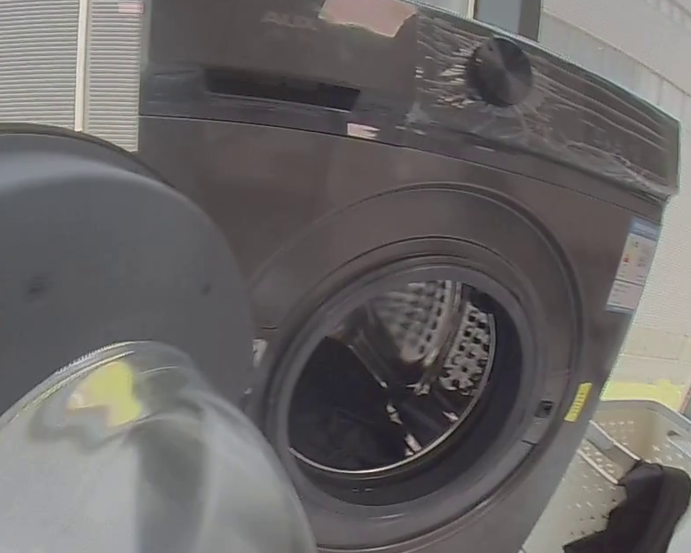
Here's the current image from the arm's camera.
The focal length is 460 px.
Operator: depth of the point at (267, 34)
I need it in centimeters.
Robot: 33.8 cm
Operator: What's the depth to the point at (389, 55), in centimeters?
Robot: 37.6 cm
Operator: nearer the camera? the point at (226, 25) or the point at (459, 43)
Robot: The point at (226, 25)
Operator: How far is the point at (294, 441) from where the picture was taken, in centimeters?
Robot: 59.9 cm
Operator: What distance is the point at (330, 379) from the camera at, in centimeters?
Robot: 72.3 cm
